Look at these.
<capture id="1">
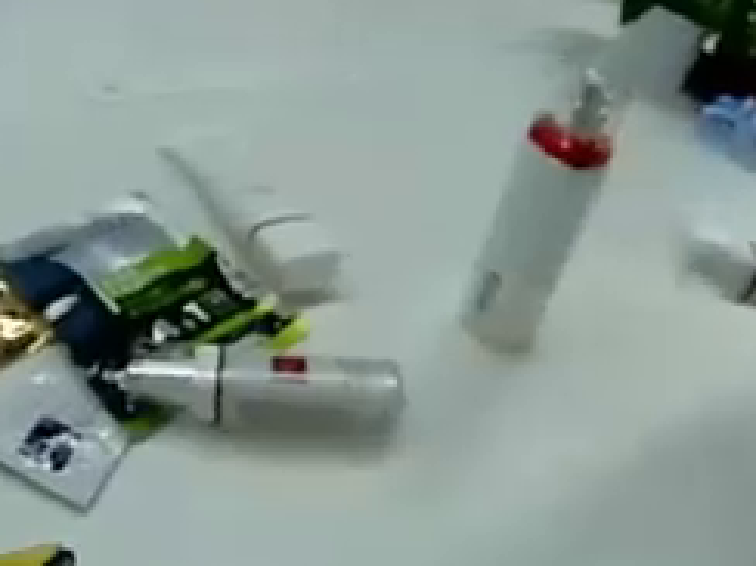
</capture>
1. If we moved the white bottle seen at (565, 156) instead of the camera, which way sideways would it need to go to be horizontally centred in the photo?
left
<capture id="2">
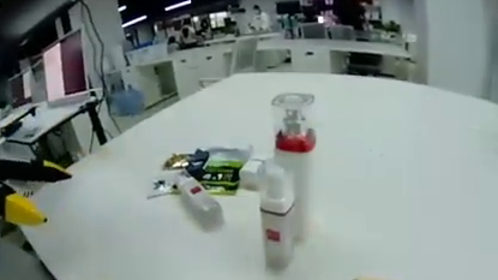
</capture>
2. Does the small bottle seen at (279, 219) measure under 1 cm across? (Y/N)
N
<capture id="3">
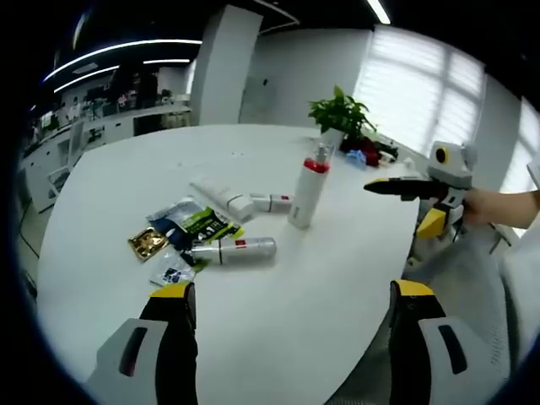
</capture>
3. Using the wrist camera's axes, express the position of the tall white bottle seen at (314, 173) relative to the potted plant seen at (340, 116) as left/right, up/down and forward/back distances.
left 23.8 cm, then down 42.9 cm, then back 54.7 cm
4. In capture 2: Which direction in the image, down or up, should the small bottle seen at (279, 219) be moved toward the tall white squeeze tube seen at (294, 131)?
up
